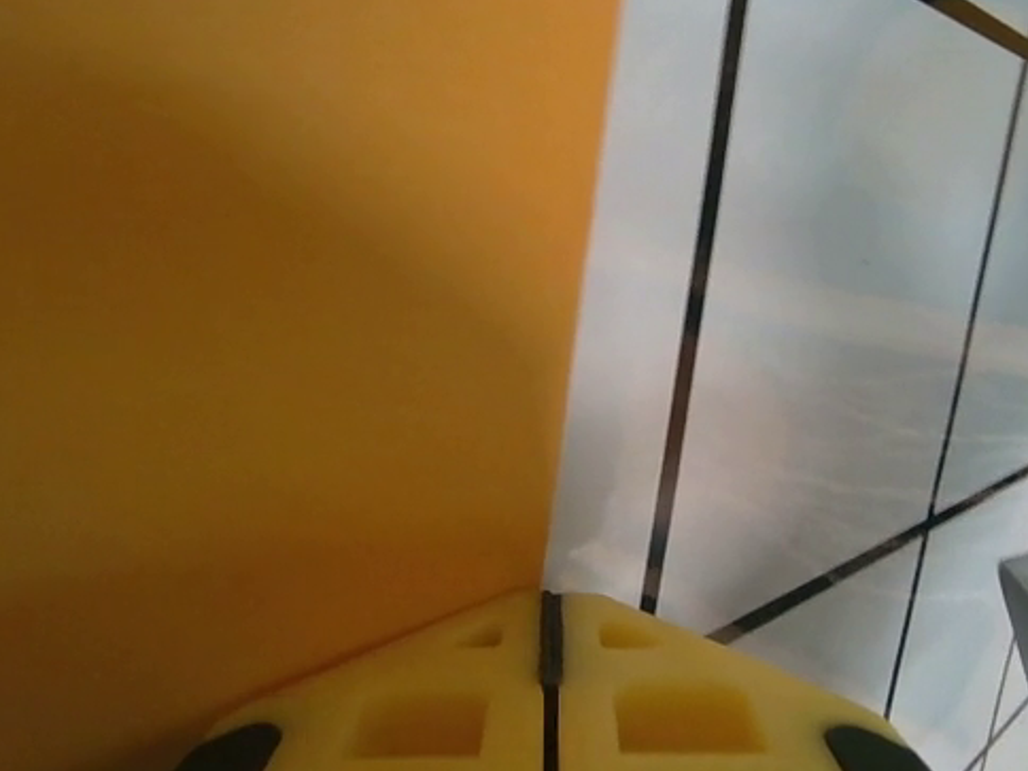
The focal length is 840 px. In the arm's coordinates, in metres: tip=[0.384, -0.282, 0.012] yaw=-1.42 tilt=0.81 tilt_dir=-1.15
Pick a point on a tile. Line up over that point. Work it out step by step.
Tile: at (871, 109)
Going straight down, the gripper lands at: (551, 631)
Offset right in the image ≈ 0.067 m
Offset up in the image ≈ 0.057 m
Image right, in the arm's axes = (cos(yaw), sin(yaw)) = (cos(-1.42), sin(-1.42)) = (0.150, -0.989)
Image up, in the arm's axes = (-sin(yaw), cos(yaw)) = (0.989, 0.150)
Move = offset right × image right + offset up × image up = 0.067 × (0.150, -0.989) + 0.057 × (0.989, 0.150) = (0.066, -0.058) m
Target = tip + move = (0.384, -0.282) + (0.066, -0.058) = (0.450, -0.340) m
Length of the move = √(0.066² + (-0.058)²) = 0.088 m
Already lined up (within 0.02 m)? 0.088 ≥ 0.02, so no
